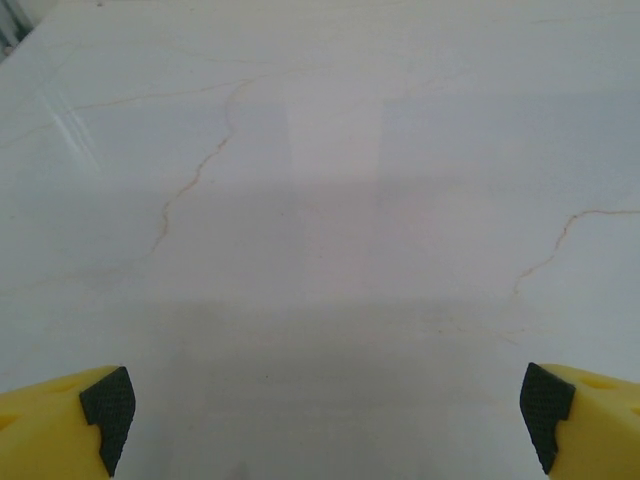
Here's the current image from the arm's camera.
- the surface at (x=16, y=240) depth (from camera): 21 centimeters
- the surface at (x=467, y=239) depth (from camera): 20 centimeters
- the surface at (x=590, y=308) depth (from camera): 18 centimeters
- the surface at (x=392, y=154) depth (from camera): 24 centimeters
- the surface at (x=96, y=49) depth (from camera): 34 centimeters
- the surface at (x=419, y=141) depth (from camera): 25 centimeters
